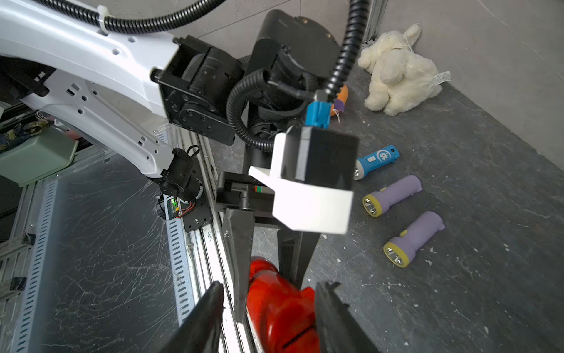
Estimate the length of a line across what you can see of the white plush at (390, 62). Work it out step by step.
Real size ≈ 21.2 cm
Edges: (380, 35), (409, 109)
Size in pixels = sqrt((409 - 380)^2 + (109 - 35)^2) = 79 px
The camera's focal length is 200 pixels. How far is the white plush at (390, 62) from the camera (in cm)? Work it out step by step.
Distance = focal length * real size / size in pixels = 200 * 21.2 / 79 = 53.7 cm
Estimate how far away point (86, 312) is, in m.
0.443
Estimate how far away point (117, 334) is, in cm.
41.4
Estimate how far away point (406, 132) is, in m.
0.514
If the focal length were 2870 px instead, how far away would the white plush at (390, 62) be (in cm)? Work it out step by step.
Distance = focal length * real size / size in pixels = 2870 * 21.2 / 79 = 770.2 cm
